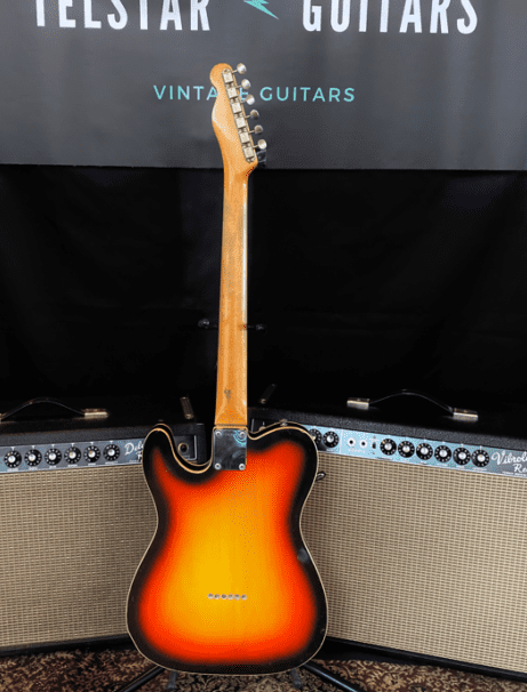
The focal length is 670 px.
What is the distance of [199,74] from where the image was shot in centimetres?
164

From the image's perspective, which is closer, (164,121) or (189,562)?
(189,562)

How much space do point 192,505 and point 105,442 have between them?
290mm

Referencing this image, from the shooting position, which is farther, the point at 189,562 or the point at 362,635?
the point at 362,635

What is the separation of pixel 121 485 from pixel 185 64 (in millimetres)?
1036

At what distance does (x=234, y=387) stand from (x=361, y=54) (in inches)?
35.7

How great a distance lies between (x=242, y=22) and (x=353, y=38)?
278 mm

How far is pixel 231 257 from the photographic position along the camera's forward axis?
1.38m

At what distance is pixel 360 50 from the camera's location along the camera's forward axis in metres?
1.65

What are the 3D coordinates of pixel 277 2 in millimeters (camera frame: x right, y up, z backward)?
(34, 843, -1612)

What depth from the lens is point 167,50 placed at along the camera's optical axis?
1622 mm

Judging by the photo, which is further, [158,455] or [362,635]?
[362,635]

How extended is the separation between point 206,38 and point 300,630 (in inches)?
54.1

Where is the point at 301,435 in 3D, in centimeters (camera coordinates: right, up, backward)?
(8, -18, -138)

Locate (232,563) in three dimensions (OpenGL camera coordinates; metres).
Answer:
(-0.06, -0.43, -1.34)

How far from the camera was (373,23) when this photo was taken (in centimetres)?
163

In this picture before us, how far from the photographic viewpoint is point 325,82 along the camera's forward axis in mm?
1660

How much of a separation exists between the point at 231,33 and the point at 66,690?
62.8 inches

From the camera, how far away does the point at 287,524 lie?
1.37 meters

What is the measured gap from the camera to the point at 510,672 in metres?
1.56

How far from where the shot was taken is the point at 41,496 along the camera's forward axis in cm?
150
